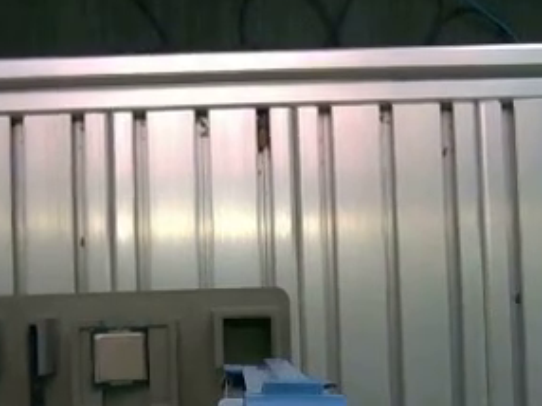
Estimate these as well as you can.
Q: Planning a pinch grasp: is the small square chip at [122, 355] narrower than the 15 mm finger gap? (Y/N)
A: N
Q: Guess how far the grey fixture plate at [14, 403] is from the lens. Tell me briefly.
A: The grey fixture plate at [14, 403] is at a depth of 470 mm.
